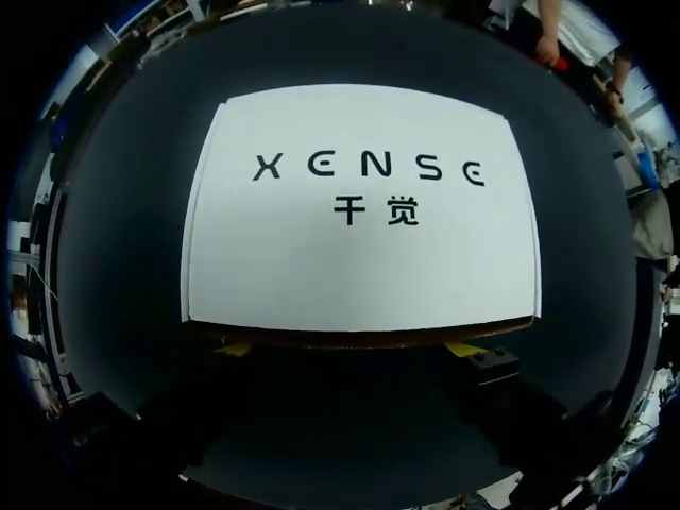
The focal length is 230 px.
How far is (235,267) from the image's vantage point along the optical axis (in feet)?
0.333

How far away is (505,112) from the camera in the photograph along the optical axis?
16.1cm

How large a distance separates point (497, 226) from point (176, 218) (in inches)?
9.10

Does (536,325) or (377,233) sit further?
(536,325)

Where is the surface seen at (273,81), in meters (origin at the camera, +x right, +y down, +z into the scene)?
(-0.075, -0.179, 0.158)

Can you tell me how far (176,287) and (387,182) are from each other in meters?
0.168

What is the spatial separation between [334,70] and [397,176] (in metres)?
0.159

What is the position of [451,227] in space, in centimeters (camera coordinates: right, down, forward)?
(5.2, -1.8, 10.6)

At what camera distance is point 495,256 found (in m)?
0.104

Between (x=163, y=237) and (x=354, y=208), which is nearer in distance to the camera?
(x=354, y=208)

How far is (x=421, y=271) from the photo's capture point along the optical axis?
10.2 cm

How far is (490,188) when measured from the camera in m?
0.108

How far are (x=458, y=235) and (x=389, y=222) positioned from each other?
37 mm

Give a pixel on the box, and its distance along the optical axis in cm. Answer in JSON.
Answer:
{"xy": [361, 203], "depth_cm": 10.5}

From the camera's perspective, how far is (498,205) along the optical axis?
0.108 metres

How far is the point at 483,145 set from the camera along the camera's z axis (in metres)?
0.110

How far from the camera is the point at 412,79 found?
16.0 centimetres

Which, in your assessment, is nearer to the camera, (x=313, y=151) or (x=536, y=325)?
(x=313, y=151)
